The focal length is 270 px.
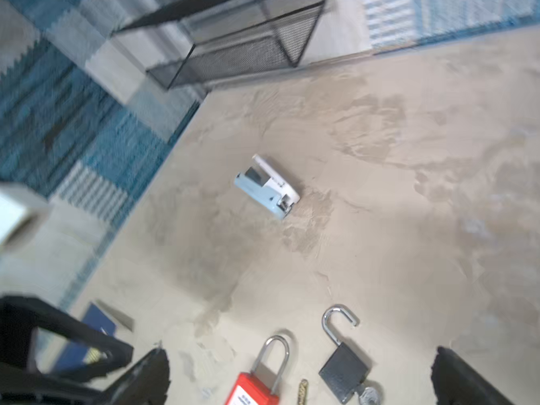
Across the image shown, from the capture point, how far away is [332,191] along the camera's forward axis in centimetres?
31.6

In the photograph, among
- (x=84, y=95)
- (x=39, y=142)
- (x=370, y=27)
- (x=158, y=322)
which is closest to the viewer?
(x=158, y=322)

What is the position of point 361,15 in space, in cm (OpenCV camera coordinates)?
(13.8, -26.1, 40.2)

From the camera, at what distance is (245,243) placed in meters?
0.35

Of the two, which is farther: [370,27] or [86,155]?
[86,155]

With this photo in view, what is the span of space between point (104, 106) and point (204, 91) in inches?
8.36

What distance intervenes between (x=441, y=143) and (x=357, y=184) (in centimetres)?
9.4

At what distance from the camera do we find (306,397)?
0.727 ft

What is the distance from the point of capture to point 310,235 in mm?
303

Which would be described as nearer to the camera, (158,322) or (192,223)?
(158,322)

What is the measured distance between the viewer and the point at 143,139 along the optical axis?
644 mm

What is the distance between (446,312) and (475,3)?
36.0cm

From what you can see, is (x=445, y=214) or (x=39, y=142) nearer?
(x=445, y=214)

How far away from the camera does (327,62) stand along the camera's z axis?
0.47 metres

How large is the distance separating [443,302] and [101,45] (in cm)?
69.1

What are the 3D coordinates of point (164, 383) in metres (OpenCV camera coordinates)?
(-0.035, 0.058, 0.095)

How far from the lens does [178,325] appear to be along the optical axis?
344 mm

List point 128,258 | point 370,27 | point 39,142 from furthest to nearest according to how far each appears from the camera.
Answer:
point 39,142, point 128,258, point 370,27

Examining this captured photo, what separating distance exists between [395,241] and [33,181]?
0.59 meters

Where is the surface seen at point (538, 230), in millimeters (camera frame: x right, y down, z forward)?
(208, 20, 186)

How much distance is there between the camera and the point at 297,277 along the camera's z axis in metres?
0.28

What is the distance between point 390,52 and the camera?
399 millimetres

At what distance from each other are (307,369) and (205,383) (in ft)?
0.38
